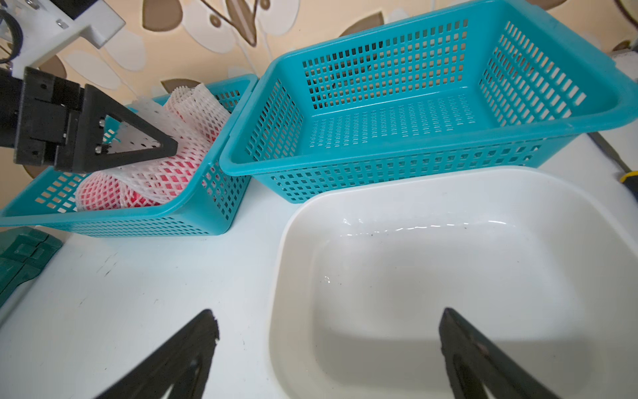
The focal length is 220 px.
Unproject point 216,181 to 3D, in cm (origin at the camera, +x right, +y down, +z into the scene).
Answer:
(-13.3, -1.7, 27.7)

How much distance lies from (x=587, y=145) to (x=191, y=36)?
57.3cm

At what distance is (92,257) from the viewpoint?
14.50 inches

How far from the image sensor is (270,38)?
370 mm

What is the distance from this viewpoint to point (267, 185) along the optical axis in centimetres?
26.2

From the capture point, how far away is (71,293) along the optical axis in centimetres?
33.4

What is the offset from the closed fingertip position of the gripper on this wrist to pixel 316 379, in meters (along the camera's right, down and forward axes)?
(-0.007, 0.092, 0.091)

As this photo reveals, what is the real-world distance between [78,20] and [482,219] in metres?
0.393

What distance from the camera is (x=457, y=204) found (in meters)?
0.220

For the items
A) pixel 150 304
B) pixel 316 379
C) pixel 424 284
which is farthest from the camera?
pixel 150 304

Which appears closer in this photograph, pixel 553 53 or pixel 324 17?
pixel 553 53

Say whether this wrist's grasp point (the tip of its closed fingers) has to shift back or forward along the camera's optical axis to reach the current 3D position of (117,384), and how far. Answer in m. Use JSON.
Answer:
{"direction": "back", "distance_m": 0.035}

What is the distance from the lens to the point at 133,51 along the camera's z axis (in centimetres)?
40.5

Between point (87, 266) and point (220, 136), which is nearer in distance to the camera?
point (220, 136)

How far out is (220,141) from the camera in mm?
270

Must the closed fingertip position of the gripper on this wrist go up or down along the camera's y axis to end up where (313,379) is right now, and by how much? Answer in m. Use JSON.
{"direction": "down", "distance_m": 0.091}

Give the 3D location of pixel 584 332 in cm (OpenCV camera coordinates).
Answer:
(19.0, 9.3, 16.2)

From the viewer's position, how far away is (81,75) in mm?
447

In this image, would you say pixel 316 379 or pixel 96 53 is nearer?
pixel 316 379

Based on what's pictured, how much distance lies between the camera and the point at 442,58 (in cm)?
34.2

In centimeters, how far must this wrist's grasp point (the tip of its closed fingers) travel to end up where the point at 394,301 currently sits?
14.0

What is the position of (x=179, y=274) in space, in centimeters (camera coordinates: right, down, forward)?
(-19.3, 9.8, 29.9)

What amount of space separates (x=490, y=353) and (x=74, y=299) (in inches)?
19.54

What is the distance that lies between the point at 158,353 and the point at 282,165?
16.0cm

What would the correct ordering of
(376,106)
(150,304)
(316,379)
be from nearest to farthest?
(316,379), (150,304), (376,106)

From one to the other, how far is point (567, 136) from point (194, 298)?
394 millimetres

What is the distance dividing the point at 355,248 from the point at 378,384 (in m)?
0.112
